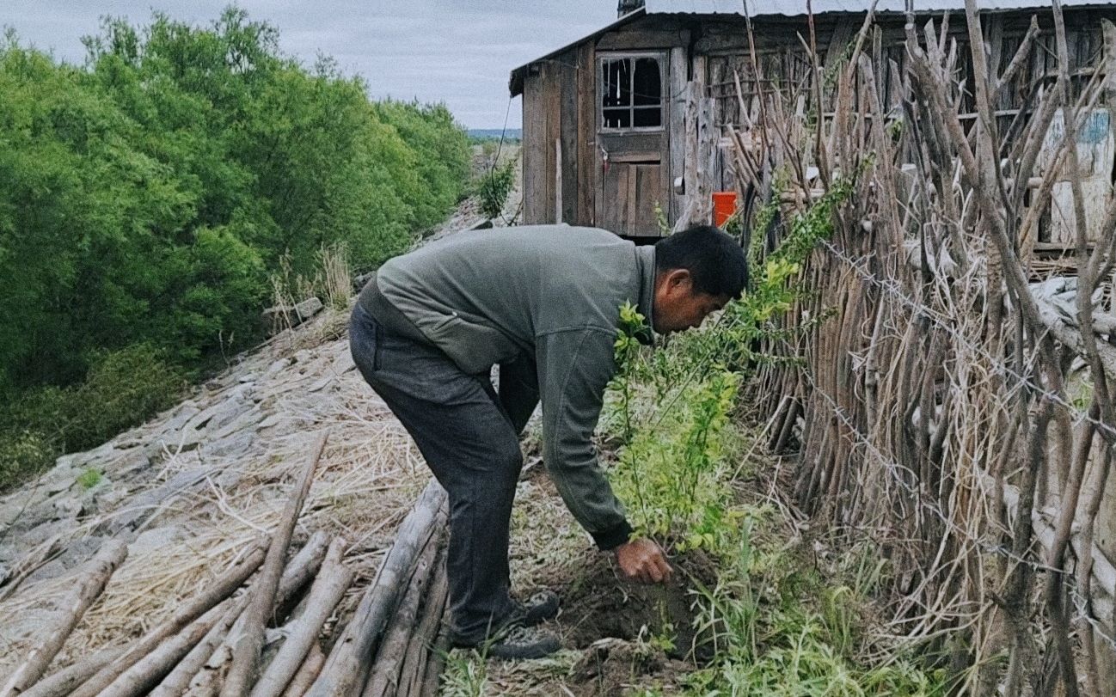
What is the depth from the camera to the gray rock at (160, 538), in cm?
555.9
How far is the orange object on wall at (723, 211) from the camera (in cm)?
822.7
